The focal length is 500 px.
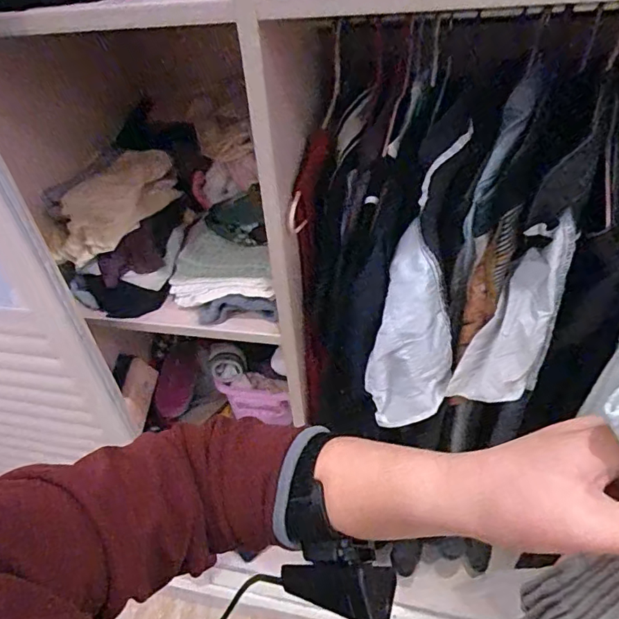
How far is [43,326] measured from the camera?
0.667 metres

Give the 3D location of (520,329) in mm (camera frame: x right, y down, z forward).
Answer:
(257, 25, 626)

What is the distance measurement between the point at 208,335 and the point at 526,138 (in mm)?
485

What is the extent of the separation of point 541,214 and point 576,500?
0.439 meters

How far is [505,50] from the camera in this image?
0.650 metres

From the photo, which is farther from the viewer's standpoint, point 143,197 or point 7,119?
point 143,197

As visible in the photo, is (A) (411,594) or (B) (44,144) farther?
(A) (411,594)

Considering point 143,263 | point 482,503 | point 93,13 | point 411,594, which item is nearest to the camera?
point 482,503

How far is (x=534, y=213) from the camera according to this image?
23.05 inches

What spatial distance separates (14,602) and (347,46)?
2.270 ft

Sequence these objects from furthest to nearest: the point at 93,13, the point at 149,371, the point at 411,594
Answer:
the point at 411,594 > the point at 149,371 > the point at 93,13

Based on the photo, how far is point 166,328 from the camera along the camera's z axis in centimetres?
74.1

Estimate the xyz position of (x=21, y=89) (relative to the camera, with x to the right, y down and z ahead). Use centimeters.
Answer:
(-35.5, -27.1, 61.4)

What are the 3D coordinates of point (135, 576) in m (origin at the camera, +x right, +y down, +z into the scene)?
(-0.096, 0.147, 0.269)

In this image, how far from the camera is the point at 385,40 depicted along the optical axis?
0.676 meters

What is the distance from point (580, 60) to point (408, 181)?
0.246 m

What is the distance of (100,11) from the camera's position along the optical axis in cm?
47.4

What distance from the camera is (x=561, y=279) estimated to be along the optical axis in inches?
22.92

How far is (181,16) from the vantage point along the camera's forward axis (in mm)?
463

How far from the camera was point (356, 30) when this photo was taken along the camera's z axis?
2.189 ft

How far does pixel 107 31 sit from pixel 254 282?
346 millimetres

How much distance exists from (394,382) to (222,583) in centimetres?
89.9

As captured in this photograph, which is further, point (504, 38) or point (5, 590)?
point (504, 38)
